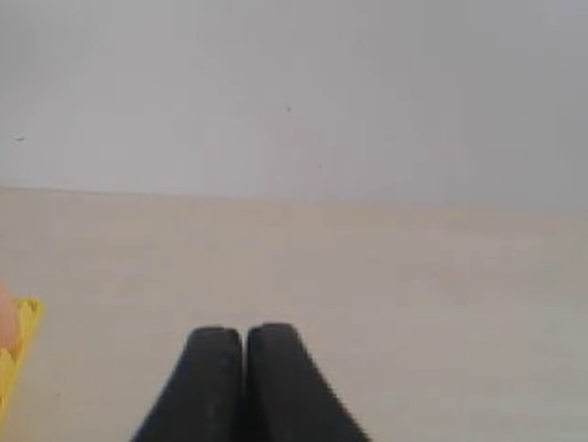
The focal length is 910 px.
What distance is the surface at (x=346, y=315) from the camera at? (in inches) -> around 23.1 in
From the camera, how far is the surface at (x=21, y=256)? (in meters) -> around 0.612 m
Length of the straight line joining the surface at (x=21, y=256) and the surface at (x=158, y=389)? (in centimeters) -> around 17.3 cm
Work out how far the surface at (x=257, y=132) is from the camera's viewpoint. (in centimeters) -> around 70.4 cm
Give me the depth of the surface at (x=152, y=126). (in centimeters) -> around 69.5 cm
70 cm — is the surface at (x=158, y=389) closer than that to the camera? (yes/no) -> yes
